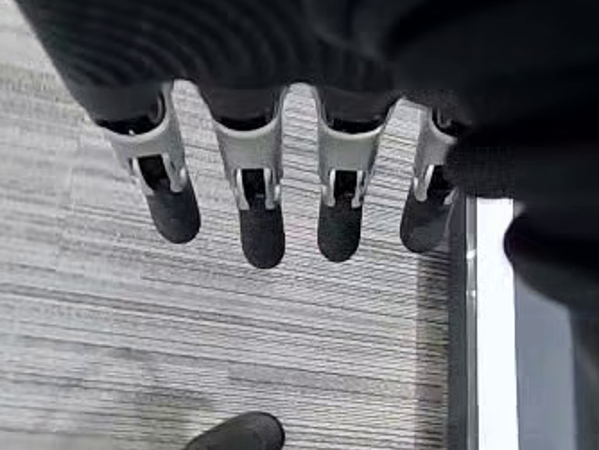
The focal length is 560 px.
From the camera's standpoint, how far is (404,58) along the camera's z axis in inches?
2.66

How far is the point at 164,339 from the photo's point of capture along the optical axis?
21.46 inches

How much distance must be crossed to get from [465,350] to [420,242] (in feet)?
1.107

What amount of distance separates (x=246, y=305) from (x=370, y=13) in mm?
524

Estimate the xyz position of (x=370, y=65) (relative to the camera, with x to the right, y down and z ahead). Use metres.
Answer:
(0.010, -0.022, 0.084)

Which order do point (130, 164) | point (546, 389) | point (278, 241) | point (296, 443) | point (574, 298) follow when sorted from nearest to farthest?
point (574, 298) < point (130, 164) < point (278, 241) < point (546, 389) < point (296, 443)

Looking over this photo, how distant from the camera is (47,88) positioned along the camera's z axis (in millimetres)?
592

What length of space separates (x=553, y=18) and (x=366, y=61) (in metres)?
0.031

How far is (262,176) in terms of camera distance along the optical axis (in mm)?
161

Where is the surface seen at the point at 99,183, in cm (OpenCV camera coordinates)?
(-20.0, -3.9, 57.9)

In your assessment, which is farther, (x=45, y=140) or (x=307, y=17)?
(x=45, y=140)

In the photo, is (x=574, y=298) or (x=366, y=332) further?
(x=366, y=332)

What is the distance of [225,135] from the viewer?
0.461 feet

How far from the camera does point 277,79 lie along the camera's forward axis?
0.293ft

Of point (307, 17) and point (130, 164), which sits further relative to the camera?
point (130, 164)

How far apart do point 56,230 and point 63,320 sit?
0.089 metres

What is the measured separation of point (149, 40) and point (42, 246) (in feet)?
1.705

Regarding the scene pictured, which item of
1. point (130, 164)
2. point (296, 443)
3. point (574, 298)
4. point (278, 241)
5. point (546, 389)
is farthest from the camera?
point (296, 443)

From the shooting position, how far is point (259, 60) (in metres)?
0.085

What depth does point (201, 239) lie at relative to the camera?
23.02 inches

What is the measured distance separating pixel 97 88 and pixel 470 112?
2.36 inches

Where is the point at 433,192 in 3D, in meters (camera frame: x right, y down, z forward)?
(0.039, -0.009, 0.167)

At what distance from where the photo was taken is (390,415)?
57.3 centimetres
